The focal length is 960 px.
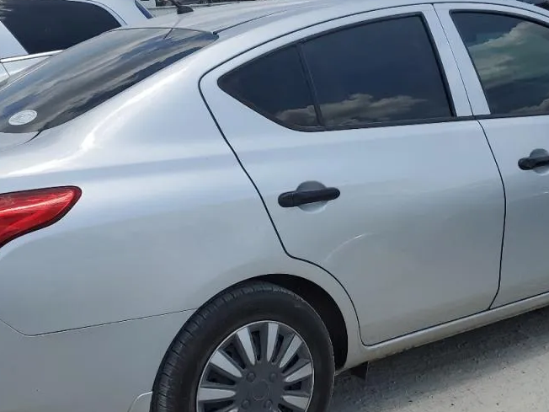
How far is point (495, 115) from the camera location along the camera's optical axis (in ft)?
13.4

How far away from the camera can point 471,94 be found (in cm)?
403

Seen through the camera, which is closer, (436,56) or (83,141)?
(83,141)

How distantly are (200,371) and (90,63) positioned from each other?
137 cm

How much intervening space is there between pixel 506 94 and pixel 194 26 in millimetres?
1382

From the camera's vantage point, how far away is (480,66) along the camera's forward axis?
4.12 meters

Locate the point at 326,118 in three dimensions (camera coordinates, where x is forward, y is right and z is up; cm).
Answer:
(362, 20, 33)

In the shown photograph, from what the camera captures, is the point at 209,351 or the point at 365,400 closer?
the point at 209,351

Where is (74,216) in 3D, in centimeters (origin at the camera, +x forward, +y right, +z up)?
(297, -61, -3)

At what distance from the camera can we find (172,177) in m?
3.19

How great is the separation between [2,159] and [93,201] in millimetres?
319

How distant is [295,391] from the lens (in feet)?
11.3

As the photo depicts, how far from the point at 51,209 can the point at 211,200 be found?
54 cm

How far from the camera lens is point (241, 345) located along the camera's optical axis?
10.8ft

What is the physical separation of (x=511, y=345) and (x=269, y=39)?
80.1 inches

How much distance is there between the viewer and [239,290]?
327 centimetres

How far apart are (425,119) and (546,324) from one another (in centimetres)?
160

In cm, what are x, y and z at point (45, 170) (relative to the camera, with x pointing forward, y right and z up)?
(302, -72, 11)

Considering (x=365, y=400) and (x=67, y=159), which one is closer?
(x=67, y=159)

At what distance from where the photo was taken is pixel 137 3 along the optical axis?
720 centimetres

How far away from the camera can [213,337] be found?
3206 millimetres
